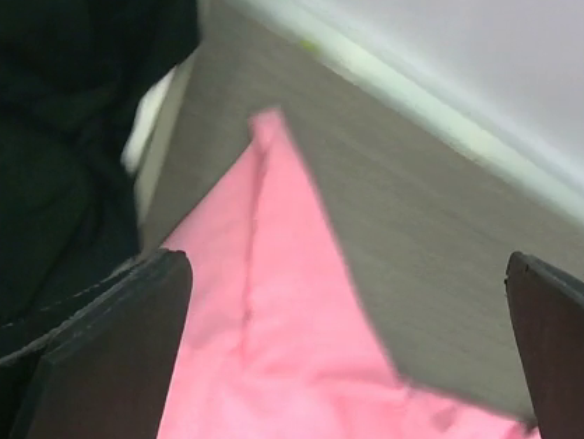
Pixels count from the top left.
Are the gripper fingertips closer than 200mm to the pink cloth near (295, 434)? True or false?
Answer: false
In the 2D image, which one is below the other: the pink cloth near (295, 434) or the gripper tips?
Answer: the pink cloth near (295, 434)
